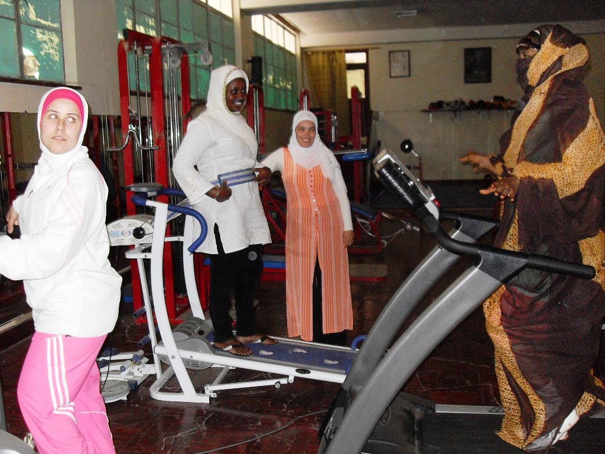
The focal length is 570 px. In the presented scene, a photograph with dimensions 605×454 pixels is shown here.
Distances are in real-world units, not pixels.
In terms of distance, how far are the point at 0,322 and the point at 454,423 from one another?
9.65ft

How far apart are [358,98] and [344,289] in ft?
18.3

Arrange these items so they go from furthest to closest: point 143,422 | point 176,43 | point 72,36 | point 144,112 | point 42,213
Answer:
point 144,112, point 72,36, point 176,43, point 143,422, point 42,213

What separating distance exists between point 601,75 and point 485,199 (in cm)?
523

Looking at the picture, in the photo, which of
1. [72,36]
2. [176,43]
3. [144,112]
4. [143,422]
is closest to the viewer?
[143,422]

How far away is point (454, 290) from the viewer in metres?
1.52

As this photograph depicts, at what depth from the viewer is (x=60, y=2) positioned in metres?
4.68

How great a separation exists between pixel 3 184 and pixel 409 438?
3.78 metres

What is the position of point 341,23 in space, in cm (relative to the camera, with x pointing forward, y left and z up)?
(1174, -79, 417)

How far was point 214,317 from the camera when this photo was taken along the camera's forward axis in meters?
2.97

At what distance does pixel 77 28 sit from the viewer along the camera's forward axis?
4777 millimetres

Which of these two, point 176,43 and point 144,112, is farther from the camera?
point 144,112

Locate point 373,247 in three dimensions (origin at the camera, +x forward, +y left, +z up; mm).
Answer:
(6324, -787, -225)

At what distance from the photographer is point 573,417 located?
204 cm

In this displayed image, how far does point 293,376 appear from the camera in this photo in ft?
9.35

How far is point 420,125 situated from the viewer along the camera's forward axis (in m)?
13.1

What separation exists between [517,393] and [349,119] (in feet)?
38.2

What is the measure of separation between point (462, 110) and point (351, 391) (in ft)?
37.8

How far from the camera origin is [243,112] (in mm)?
7090

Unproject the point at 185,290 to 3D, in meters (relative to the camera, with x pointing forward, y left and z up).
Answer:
(4.46, 0.91, -0.49)

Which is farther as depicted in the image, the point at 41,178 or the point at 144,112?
the point at 144,112

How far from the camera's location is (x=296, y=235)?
3.14 meters

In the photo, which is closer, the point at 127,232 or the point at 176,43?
the point at 127,232
